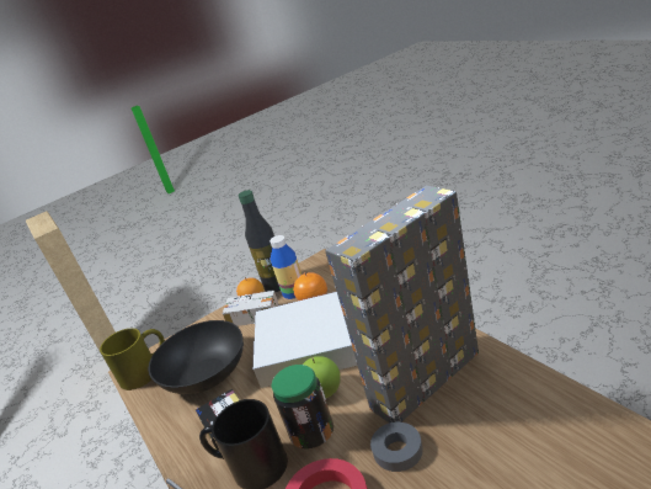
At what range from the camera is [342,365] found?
95.9cm

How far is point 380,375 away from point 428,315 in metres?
0.111

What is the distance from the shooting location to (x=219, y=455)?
0.823 meters

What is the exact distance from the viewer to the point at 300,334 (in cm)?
99.7

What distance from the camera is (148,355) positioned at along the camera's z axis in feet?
3.475

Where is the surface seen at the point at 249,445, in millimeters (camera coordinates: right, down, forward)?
(-103, 271, 745)

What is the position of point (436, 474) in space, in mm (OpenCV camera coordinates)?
(147, 307, 744)

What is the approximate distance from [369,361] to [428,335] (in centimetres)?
10.1

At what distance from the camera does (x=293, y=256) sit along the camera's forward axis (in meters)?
1.155

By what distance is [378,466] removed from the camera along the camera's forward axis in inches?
30.55

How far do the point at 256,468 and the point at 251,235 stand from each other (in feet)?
1.705

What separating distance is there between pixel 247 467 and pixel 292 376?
5.44 inches

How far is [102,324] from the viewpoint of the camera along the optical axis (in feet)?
7.362

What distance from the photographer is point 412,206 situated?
772mm

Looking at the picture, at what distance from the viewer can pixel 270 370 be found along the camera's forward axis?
3.122ft

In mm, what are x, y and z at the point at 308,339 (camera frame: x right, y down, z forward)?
(-30, 167, 980)

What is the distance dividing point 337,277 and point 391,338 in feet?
0.387

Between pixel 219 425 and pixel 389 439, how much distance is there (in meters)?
0.245
